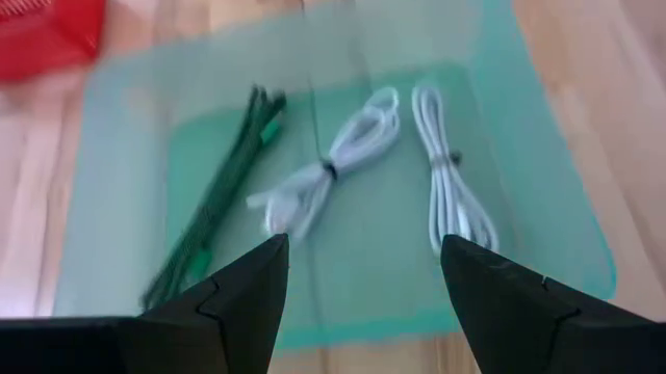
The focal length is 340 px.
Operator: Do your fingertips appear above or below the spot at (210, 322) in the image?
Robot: Above.
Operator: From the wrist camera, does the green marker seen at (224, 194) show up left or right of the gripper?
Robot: Left.
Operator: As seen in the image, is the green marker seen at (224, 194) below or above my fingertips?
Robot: Above.
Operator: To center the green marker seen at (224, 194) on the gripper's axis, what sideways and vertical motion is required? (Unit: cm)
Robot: Left 8.8 centimeters; down 2.7 centimeters.
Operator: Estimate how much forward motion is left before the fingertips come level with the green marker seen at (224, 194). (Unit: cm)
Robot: About 12.1 centimeters.
